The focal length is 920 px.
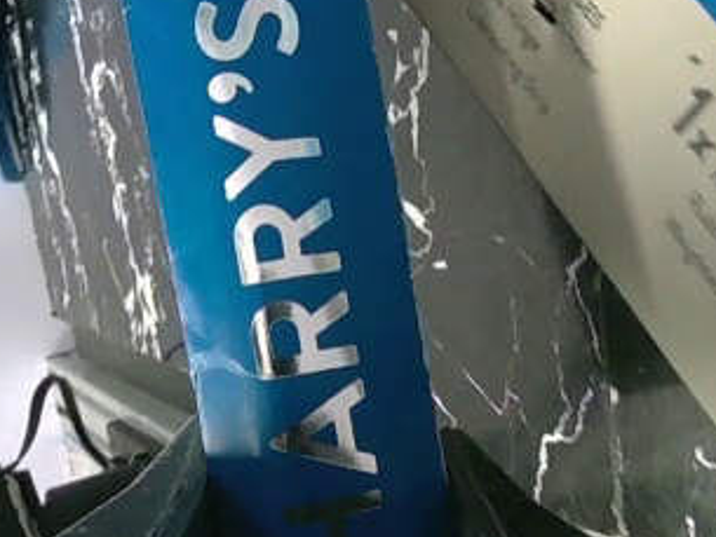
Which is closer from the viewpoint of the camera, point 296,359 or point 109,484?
point 296,359

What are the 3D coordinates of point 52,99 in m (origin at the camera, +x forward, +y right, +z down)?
(0.572, -0.188, -0.104)

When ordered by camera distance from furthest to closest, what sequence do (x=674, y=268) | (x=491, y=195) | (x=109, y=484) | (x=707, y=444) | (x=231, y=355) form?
(x=109, y=484), (x=491, y=195), (x=707, y=444), (x=674, y=268), (x=231, y=355)

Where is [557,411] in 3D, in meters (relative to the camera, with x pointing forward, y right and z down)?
(0.220, 0.048, 0.035)

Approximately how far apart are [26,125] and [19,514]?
1.024 ft

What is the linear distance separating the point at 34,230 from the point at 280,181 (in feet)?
2.294

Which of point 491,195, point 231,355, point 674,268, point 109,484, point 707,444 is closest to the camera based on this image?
point 231,355

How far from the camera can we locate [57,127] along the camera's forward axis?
0.575m

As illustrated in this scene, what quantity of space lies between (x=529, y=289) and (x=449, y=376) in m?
0.047

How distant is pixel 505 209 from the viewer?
8.75 inches

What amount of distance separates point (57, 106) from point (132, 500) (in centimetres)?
49.8

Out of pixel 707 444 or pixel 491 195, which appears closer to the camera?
pixel 707 444

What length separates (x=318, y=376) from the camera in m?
0.113

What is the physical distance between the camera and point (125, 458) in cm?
54.0

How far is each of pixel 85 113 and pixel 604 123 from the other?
1.395 ft

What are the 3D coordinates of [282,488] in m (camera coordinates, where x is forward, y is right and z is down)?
(0.112, -0.009, 0.027)

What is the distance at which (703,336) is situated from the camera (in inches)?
5.30

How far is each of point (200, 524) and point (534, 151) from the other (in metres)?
0.085

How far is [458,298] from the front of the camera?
24.6 cm

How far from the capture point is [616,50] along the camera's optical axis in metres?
0.136

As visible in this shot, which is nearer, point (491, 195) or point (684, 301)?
point (684, 301)

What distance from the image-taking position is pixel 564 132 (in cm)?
14.8

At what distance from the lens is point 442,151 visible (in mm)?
239
